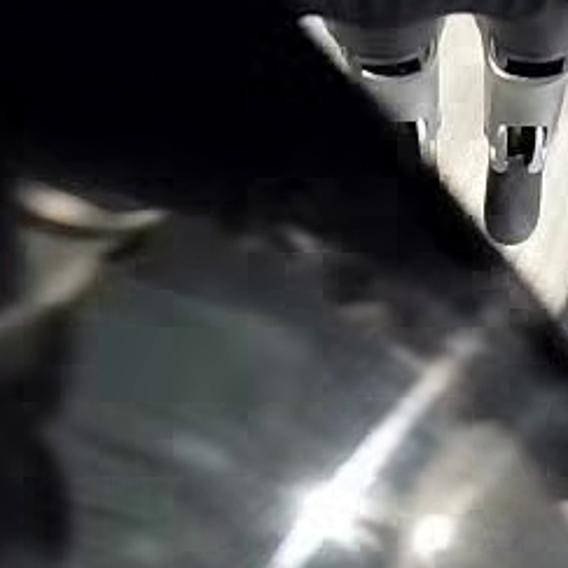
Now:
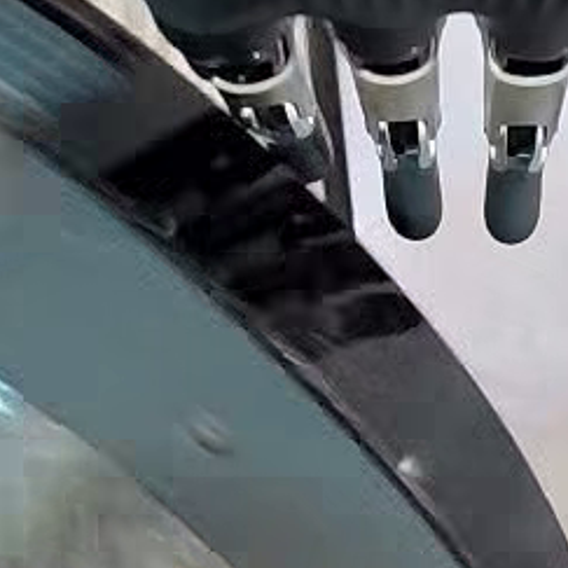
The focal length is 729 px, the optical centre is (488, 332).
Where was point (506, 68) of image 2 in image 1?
on the gripper
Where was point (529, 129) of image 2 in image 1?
on the gripper
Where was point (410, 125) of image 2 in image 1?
on the gripper
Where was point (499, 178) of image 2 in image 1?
on the gripper
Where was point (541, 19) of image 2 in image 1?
on the gripper
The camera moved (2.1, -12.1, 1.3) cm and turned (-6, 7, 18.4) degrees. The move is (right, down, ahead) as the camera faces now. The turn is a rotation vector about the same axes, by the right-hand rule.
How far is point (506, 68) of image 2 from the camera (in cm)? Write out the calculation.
Same point in image 1: it moves with the camera, so can't triangulate
Depth ≈ 12.1 cm
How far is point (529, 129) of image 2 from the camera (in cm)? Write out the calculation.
Same point in image 1: it moves with the camera, so can't triangulate
Depth ≈ 14.2 cm
